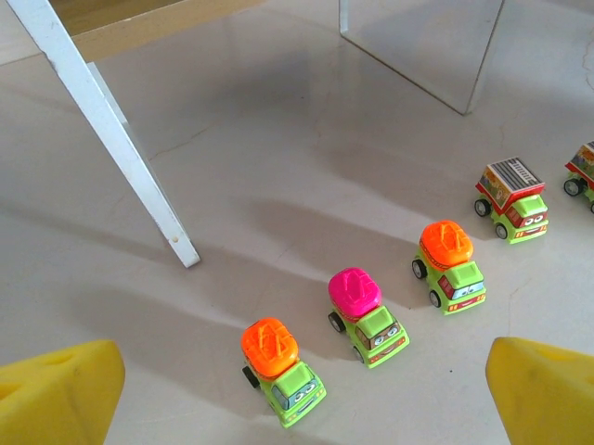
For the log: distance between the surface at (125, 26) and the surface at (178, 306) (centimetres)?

16.9 cm

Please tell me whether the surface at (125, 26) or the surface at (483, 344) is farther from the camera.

the surface at (483, 344)

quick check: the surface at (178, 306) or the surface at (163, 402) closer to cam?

the surface at (163, 402)

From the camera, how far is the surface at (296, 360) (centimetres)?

19.2 cm

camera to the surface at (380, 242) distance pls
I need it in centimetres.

26.3 cm

